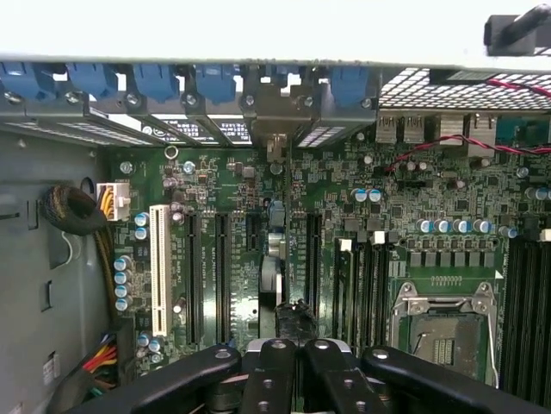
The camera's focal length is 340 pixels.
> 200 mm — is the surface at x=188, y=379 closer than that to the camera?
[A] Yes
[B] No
A
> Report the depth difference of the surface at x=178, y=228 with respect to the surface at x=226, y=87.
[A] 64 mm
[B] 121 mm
B
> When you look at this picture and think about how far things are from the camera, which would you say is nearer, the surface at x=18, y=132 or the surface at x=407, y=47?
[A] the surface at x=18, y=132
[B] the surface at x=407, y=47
B
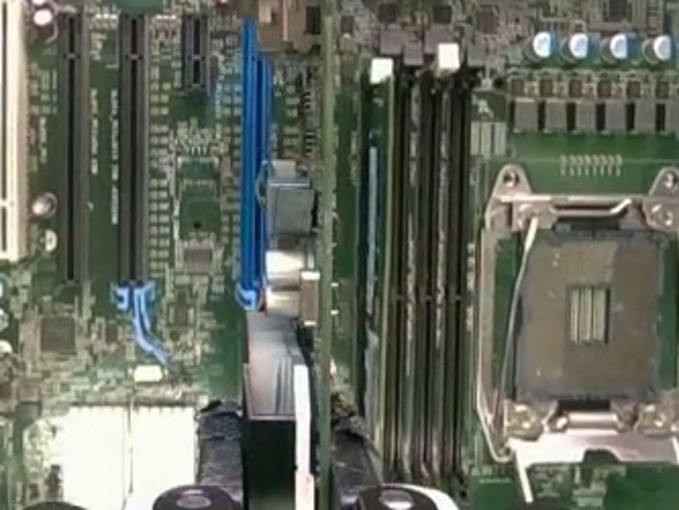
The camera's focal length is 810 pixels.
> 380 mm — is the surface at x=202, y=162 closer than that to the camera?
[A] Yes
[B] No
A
